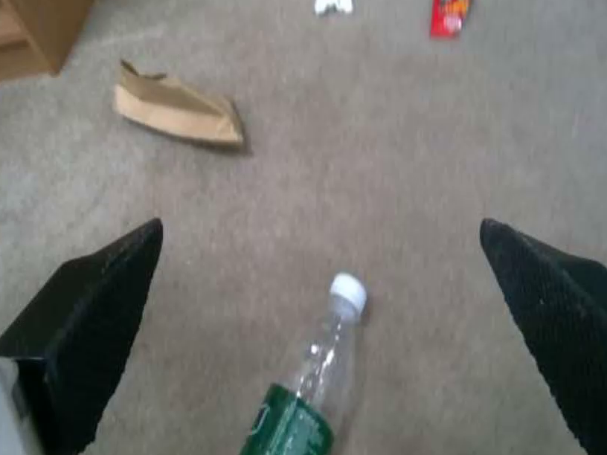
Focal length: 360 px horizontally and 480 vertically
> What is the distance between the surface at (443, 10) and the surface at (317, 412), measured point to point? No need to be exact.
approx. 43 cm
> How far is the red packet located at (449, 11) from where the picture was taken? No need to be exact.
approx. 49 cm
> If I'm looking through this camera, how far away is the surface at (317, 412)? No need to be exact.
approx. 27 cm
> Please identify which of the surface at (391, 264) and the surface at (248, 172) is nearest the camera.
the surface at (391, 264)
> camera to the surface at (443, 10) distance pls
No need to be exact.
approx. 49 cm
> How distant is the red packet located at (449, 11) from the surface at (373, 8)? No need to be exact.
approx. 10 cm
